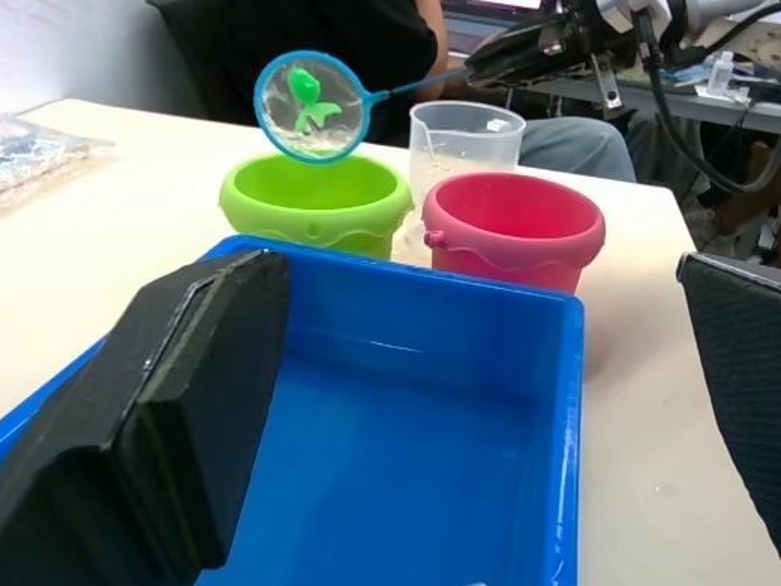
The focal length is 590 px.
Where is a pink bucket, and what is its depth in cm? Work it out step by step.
Position in the image: (516, 240)
Edges: (422, 212), (603, 243)
Apparent size = sqrt((603 - 422)^2 + (243 - 212)^2) = 184 px
Actual size: about 10.8 cm
Depth = focal length * actual size / apparent size = 590 * 10.8 / 184 = 34.6 cm
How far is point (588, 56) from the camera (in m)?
0.37
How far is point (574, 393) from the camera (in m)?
0.23
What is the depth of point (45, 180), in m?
0.54
